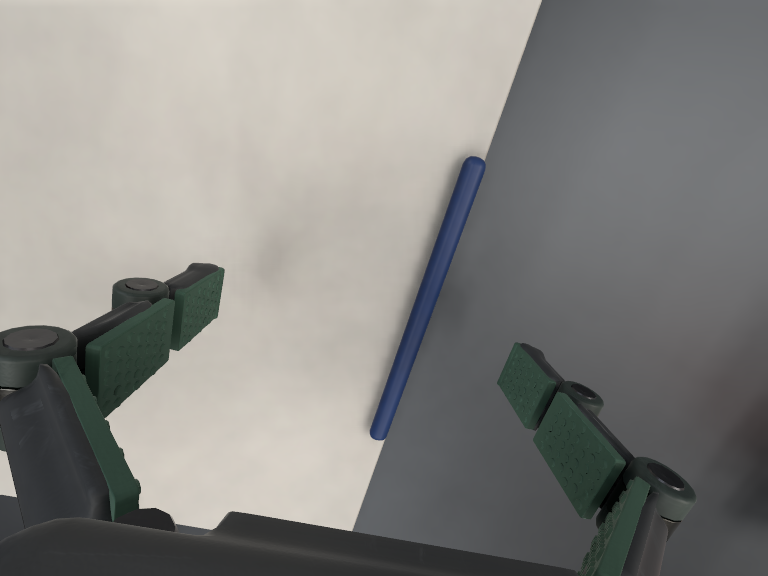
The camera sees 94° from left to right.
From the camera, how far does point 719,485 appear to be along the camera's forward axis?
0.880 feet

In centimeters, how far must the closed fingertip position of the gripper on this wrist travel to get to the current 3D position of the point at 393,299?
4.2

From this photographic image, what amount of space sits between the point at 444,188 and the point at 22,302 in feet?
0.795

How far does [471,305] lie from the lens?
0.213 metres

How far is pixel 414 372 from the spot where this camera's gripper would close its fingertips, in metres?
0.072

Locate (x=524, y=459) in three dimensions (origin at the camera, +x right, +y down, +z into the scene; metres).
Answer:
(0.100, 0.122, 0.253)

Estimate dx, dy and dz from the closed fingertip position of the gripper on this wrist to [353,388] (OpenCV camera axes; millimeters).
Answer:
(-13, 44, 57)

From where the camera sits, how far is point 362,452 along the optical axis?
243mm

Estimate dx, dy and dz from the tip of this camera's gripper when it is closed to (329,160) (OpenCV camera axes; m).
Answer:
(-0.021, -0.084, 0.012)

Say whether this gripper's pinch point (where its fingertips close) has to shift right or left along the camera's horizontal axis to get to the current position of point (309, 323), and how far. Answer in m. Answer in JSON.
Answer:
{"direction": "left", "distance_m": 0.037}

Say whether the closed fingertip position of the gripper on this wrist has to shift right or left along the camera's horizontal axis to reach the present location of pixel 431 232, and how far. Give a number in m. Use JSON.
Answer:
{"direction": "right", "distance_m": 0.032}

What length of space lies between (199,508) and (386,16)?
0.323 meters

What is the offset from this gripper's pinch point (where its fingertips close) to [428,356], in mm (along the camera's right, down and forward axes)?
(34, 23, 55)

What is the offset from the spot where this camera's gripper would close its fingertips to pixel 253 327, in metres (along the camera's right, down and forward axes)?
(-0.070, 0.004, 0.041)

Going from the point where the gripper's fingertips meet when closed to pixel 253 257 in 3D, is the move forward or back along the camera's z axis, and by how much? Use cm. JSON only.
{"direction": "forward", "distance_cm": 2.7}

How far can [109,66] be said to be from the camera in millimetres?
165

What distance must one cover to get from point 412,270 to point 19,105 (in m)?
0.206

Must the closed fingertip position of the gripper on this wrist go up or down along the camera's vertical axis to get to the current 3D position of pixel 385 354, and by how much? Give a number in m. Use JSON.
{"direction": "down", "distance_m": 0.021}

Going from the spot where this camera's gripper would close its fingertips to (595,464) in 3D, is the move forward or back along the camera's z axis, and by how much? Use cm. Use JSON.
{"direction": "back", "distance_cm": 5.8}

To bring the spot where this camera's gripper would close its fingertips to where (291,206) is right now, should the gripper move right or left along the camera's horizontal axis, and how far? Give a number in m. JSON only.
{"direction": "left", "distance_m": 0.042}
